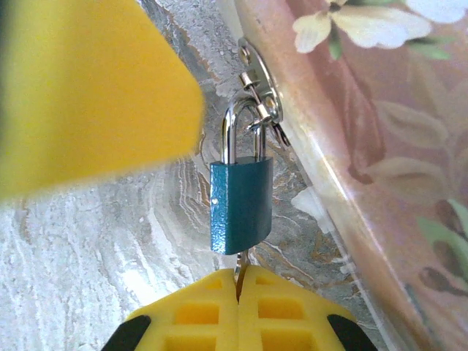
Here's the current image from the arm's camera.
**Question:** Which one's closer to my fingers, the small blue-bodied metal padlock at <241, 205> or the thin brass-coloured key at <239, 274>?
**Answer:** closer: the thin brass-coloured key

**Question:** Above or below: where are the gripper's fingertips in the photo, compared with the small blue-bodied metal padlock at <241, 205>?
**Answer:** below

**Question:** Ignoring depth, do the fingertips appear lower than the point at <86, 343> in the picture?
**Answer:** no

